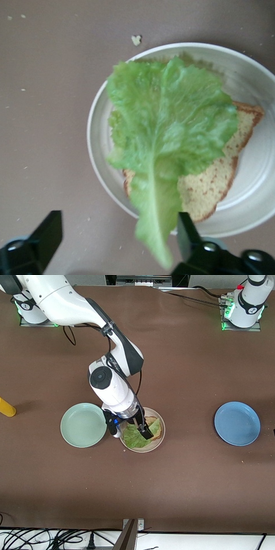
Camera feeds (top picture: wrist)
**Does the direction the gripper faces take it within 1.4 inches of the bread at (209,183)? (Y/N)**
N

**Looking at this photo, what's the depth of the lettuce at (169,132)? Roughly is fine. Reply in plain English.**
From where the picture was taken, the lettuce at (169,132) is about 7 inches away.

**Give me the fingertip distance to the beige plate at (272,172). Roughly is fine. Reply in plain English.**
Straight-line range from the fingertips to the beige plate at (272,172): 6 inches.

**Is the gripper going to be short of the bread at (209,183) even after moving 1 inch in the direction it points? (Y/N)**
Y

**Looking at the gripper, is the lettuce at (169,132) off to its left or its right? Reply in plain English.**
For alignment with the lettuce at (169,132), the direction of travel is right.

